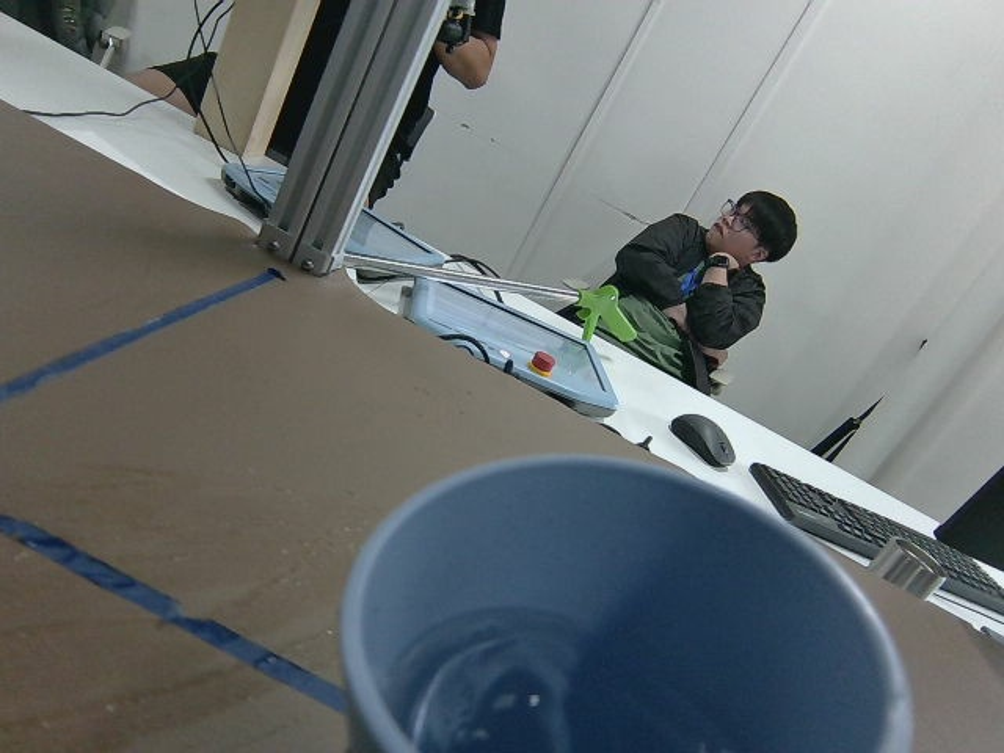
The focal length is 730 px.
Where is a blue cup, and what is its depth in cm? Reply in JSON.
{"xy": [552, 604], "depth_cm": 21.0}
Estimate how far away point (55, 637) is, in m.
0.241
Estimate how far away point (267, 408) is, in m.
0.419
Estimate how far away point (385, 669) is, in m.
0.177
